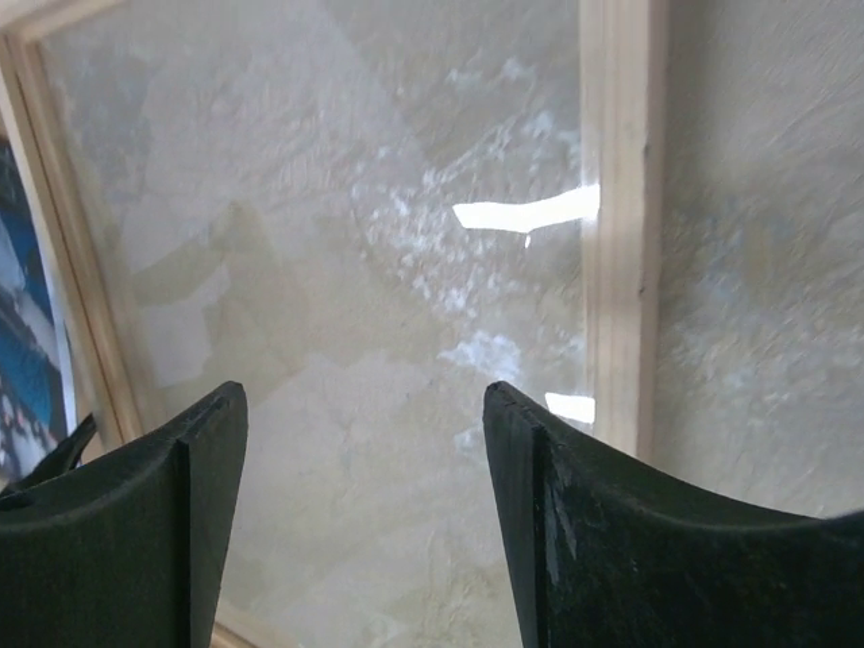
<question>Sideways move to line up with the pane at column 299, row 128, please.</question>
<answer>left by 1.0 inches</answer>
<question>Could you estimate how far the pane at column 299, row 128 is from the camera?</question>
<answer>~9.0 inches</answer>
